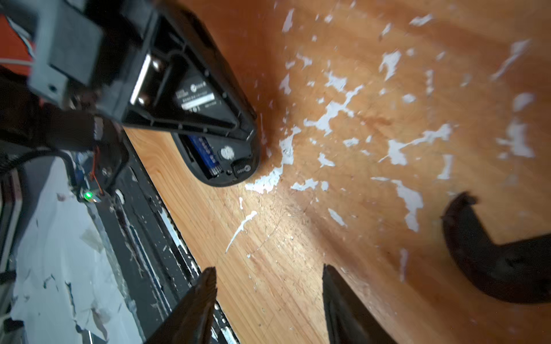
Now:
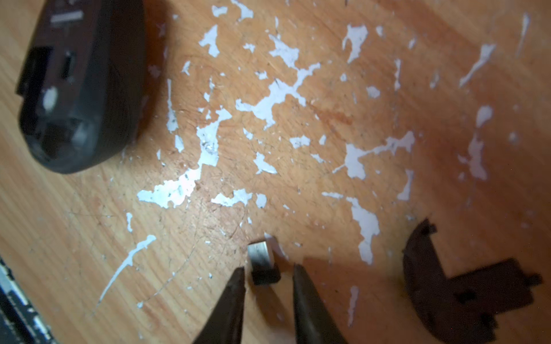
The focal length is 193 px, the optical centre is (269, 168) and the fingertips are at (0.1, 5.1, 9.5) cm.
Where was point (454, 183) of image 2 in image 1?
[495, 162]
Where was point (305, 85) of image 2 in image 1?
[352, 102]
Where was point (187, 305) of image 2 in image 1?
[277, 257]
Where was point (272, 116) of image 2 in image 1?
[329, 127]
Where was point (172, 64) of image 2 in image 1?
[262, 103]
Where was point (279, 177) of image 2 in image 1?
[336, 168]
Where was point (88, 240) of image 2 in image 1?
[218, 214]
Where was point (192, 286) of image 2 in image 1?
[280, 245]
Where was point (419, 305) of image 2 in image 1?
[463, 263]
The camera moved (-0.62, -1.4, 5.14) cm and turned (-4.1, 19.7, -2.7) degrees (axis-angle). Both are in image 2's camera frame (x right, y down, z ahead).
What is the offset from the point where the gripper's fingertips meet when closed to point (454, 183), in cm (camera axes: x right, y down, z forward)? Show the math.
Match in image 1: (495, 162)
Lens distortion: small
With the camera's turn undone = (495, 162) rotated by (4.1, -19.7, 2.7) degrees = (380, 158)
Parallax in x = 380 - 454 = -74 px
Pixels from centre = 380 - 269 = 111 px
Depth = (focal length * move right - pixels from centre * move ahead) / parallax = (193 * (-0.62) - 111 * 5.14) / (-74) = (-119.66 - 570.54) / (-74) = -690.2 / (-74) = 9.3 cm
Right of the camera = (x - centre x) * depth / focal length = (454 - 269) * 9.3 / 193 = 8.9 cm
Down from the camera = (y - centre y) * depth / focal length = (183 - 168) * 9.3 / 193 = 0.7 cm
Offset = (right, down, depth) - fingertips = (8.9, 0.7, 9.3) - (0.1, 5.1, 9.5) = (8.8, -4.4, -0.2) cm
Between the fingers? no
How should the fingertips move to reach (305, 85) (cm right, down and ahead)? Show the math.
Match in image 1: (352, 102)
Lens distortion: small
With the camera's turn undone = (352, 102) rotated by (4.1, -19.7, 2.7) degrees = (285, 95)
Parallax in x = 285 - 305 = -20 px
Pixels from centre = 285 - 269 = 16 px
Depth = (focal length * move right - pixels from centre * move ahead) / parallax = (193 * (-0.62) - 16 * 5.14) / (-20) = (-119.66 - 82.24) / (-20) = -201.9 / (-20) = 10.1 cm
Right of the camera ≈ 1.9 cm
Down from the camera ≈ -4.0 cm
Offset = (right, down, depth) - fingertips = (1.9, -4.0, 10.1) - (0.1, 5.1, 9.5) = (1.8, -9.1, 0.6) cm
Between the fingers? no
